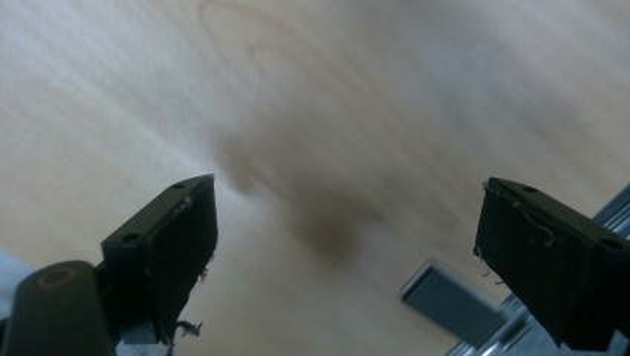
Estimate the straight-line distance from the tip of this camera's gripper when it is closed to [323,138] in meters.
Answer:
0.024

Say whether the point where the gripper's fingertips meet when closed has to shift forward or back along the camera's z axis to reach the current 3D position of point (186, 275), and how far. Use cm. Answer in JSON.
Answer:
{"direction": "back", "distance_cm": 3.4}

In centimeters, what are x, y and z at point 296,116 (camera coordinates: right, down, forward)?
(-0.7, -2.3, 11.9)

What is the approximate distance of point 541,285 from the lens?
7.2 centimetres

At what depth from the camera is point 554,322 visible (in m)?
0.068

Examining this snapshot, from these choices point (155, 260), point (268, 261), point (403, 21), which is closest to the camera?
point (155, 260)

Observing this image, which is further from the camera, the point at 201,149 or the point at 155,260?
the point at 201,149

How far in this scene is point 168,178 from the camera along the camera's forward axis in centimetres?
12.4

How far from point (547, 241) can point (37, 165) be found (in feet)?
0.539

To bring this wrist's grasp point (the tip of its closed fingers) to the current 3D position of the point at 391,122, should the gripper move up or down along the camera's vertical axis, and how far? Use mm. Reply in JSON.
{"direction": "up", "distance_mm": 27}

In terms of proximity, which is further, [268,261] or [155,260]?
[268,261]

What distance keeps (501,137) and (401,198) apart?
0.045 m

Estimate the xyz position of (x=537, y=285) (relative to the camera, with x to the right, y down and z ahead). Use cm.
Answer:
(5.1, 2.5, 7.3)

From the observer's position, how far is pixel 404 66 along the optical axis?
117 millimetres

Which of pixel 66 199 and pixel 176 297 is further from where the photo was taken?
pixel 66 199

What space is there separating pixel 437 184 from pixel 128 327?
4.35 inches

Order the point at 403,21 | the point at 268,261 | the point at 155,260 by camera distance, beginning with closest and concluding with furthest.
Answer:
the point at 155,260 → the point at 403,21 → the point at 268,261

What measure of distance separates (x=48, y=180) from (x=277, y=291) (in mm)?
99

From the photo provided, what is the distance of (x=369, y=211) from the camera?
0.129 metres

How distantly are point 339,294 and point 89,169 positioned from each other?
0.364 feet

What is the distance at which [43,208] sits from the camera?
0.410 ft

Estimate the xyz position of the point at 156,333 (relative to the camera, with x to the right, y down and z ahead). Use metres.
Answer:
(-0.032, 0.032, 0.065)

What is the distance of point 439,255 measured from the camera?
0.135 m

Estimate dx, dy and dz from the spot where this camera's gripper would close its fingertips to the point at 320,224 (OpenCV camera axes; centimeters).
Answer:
(-0.7, 1.2, 1.8)

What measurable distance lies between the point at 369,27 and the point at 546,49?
6.6 centimetres

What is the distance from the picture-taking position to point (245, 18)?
11.1 centimetres

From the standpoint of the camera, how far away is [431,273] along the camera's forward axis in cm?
13.7
